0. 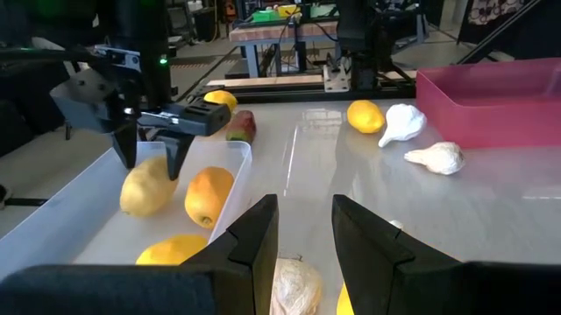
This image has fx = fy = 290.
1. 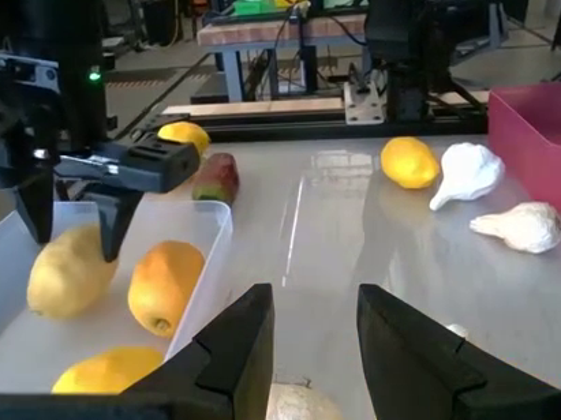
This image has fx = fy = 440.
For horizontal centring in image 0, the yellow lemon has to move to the left.
